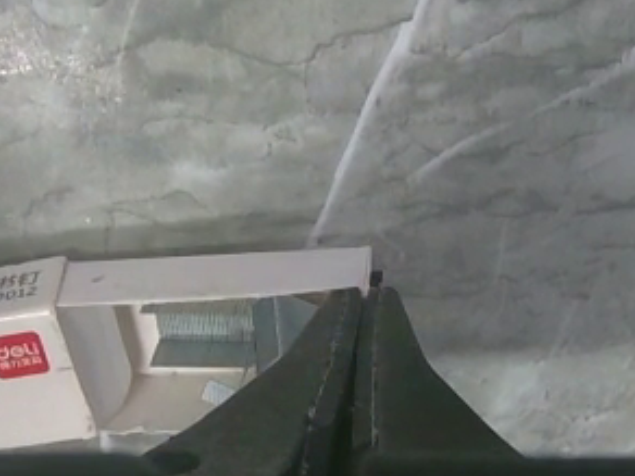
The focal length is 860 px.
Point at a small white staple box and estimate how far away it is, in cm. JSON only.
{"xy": [27, 355], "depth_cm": 13.8}
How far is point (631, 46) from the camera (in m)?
0.15
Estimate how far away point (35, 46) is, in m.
0.14
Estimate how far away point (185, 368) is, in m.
0.16
